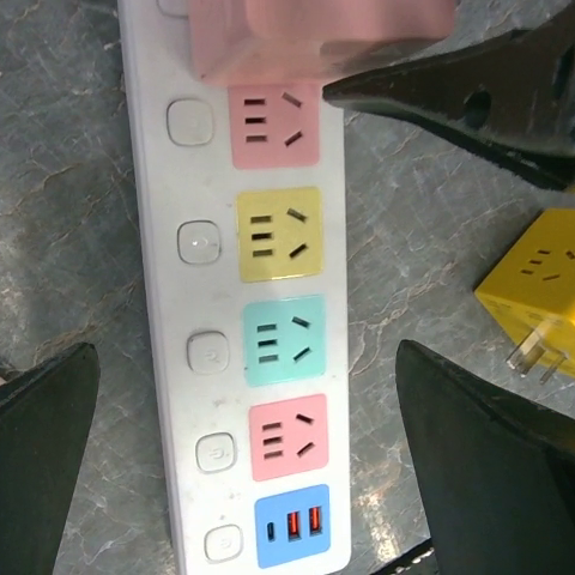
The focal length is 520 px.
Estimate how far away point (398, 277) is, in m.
0.25
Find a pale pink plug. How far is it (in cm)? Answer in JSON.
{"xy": [262, 41], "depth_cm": 12.6}
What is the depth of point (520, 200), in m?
0.26
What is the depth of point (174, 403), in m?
0.20
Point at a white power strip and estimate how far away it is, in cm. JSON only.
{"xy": [248, 336], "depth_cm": 20.0}
